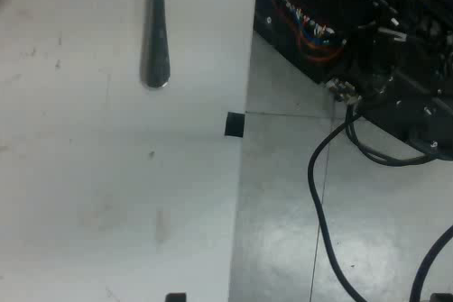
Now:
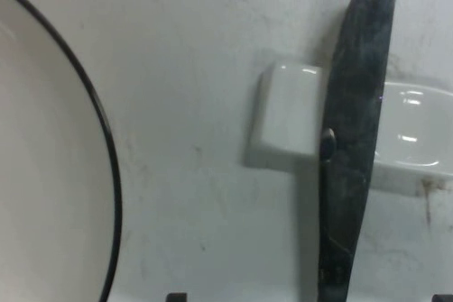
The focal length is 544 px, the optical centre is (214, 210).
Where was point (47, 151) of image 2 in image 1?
out of view
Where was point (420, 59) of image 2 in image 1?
out of view
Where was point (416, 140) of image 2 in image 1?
out of view
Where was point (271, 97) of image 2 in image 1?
out of view
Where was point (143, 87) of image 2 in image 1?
out of view
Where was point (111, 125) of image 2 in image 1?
out of view
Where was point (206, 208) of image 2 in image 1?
out of view
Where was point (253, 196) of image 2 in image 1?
out of view
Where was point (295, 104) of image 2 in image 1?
out of view
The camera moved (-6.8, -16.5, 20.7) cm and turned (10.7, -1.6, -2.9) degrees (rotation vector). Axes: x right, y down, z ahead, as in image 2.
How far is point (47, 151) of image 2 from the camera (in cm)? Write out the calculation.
Match in image 1: out of view, so can't triangulate
Depth ≈ 21.2 cm
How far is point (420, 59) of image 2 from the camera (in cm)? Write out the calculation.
Match in image 1: out of view, so can't triangulate
Depth ≈ 21.3 cm
